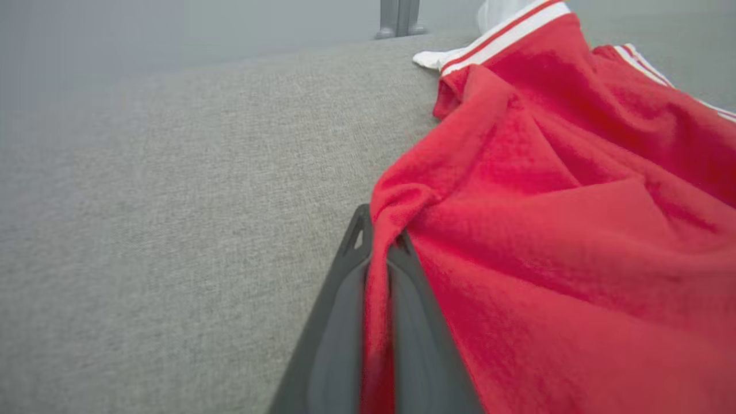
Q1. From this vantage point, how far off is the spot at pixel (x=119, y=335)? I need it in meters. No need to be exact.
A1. 0.11 m or so.

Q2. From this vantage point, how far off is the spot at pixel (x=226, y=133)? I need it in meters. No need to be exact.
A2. 0.18 m or so.

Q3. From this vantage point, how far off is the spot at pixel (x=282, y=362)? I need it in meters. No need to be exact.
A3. 0.11 m or so.

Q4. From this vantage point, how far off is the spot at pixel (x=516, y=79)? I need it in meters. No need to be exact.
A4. 0.17 m or so.

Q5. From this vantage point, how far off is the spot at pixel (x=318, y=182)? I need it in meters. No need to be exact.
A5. 0.15 m or so.

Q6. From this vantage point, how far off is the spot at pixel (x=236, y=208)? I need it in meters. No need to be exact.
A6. 0.15 m or so.

